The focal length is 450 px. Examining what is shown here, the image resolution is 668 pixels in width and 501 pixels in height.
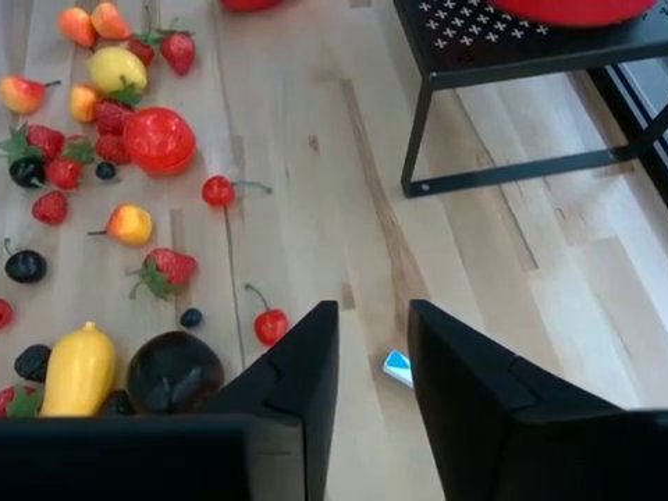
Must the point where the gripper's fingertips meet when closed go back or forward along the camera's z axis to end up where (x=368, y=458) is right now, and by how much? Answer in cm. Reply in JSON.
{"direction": "forward", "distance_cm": 18.0}

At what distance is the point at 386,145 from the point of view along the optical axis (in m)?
0.394

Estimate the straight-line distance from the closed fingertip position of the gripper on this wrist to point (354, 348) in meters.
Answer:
0.216

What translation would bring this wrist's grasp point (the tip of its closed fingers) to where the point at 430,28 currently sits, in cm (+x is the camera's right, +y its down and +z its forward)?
(4.5, -14.9, 15.5)

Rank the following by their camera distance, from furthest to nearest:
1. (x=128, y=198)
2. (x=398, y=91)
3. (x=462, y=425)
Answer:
(x=398, y=91)
(x=128, y=198)
(x=462, y=425)

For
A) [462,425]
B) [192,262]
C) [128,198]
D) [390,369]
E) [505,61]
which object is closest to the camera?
[462,425]

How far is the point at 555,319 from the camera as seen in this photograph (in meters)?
0.328

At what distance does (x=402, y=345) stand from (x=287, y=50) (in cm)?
30.6

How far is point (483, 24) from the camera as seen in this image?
26.6 cm

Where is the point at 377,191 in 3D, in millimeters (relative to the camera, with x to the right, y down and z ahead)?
(36, -49, 374)

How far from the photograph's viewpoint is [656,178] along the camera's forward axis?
1.232 ft

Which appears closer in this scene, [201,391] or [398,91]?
[201,391]

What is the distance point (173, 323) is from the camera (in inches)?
12.84

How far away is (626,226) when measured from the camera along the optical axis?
14.19 inches

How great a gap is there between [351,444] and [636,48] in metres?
0.296

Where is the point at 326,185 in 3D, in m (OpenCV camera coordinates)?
(-0.006, -0.054, 0.376)

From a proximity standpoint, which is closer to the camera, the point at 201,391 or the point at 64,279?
the point at 201,391

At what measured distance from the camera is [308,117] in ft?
1.336

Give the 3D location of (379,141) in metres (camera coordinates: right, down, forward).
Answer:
(0.040, -0.096, 0.396)

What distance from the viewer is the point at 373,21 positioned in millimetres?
461

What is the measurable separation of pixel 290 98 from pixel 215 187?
0.399ft

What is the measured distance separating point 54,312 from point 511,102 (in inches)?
16.50

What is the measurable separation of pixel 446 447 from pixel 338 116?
1.189 ft

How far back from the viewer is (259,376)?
0.224 feet

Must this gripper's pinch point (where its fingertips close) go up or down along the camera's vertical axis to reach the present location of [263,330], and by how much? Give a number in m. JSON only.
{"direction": "down", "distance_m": 0.036}

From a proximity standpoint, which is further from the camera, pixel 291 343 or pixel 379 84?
pixel 379 84

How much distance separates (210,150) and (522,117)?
0.280 m
